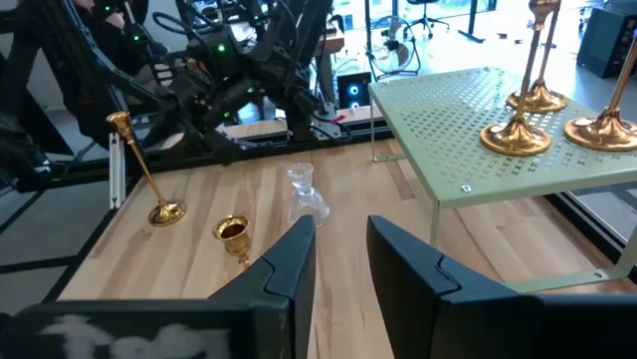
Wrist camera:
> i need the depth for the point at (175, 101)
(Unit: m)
0.534 metres.
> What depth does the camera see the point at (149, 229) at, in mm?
549 millimetres.
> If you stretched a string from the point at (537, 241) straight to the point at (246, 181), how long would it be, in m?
0.483 metres.
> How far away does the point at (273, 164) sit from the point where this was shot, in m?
0.674 metres.
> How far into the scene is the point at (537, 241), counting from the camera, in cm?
42.0 centimetres.
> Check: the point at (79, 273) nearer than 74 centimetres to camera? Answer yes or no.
Yes.
